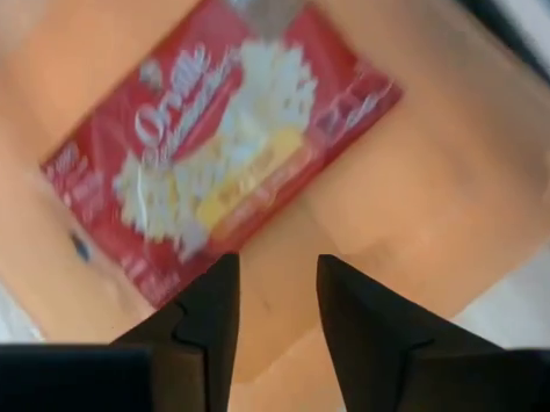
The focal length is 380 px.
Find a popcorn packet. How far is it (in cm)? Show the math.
Location: (221, 157)
Edge pixels: (94, 241), (330, 23)
Apparent size = sqrt((330 - 94)^2 + (241 - 23)^2) = 321 px
True size ≈ 16.3 cm
Depth = focal length * true size / apparent size = 380 * 16.3 / 321 = 19.3 cm
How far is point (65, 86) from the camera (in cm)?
21.6
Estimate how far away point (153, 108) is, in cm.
19.8
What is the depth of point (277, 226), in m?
0.194
